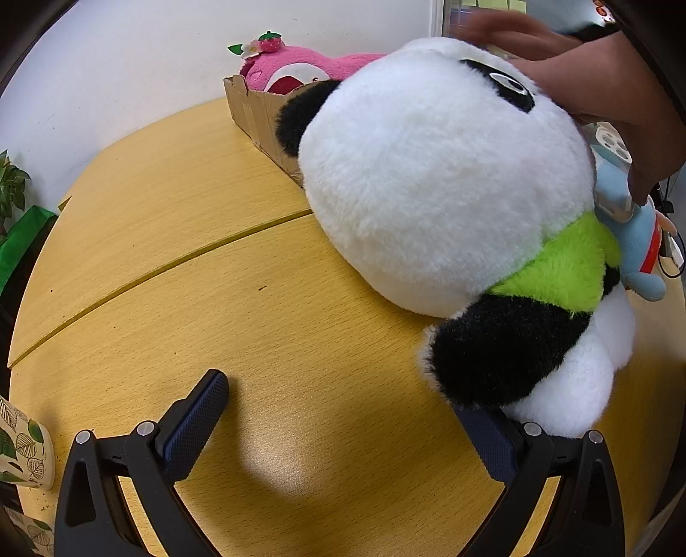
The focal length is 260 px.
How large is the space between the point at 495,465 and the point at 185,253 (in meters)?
0.210

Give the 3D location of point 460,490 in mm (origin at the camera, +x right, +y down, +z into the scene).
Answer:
(56, 90, 88)

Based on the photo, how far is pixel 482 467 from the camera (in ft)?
0.307

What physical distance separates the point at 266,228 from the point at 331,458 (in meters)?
0.151

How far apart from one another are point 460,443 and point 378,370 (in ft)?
0.186

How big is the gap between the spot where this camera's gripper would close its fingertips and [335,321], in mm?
24

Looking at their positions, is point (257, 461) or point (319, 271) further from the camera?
point (319, 271)

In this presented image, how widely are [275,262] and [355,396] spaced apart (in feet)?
0.312

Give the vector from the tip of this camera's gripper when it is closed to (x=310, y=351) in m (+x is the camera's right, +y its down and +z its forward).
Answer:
(-0.015, -0.007, 0.001)

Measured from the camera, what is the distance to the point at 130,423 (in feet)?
0.324

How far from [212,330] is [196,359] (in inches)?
0.75

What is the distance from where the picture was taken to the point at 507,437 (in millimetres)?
62

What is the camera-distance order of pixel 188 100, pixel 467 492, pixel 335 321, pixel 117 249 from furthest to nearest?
pixel 188 100 → pixel 117 249 → pixel 335 321 → pixel 467 492

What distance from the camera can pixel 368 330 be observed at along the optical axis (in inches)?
5.48

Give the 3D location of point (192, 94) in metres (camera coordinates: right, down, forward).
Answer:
(-0.470, -0.641, 0.554)

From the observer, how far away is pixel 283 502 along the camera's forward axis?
88 mm

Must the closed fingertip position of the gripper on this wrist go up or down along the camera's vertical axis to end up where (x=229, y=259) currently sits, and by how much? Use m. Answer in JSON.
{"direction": "up", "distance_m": 0.059}

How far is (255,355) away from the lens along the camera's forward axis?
12.9 cm

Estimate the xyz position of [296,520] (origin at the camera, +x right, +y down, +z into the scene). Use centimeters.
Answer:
(-1.9, 9.8, 8.3)

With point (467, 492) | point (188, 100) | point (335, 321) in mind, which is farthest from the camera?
point (188, 100)

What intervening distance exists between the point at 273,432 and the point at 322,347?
0.050m

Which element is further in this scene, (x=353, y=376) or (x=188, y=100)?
(x=188, y=100)

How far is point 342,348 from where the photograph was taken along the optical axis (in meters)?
0.133

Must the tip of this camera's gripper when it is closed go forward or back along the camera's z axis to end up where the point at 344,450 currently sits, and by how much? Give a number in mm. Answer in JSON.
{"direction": "back", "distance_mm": 27}

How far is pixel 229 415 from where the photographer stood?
111 millimetres

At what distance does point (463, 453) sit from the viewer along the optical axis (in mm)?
99
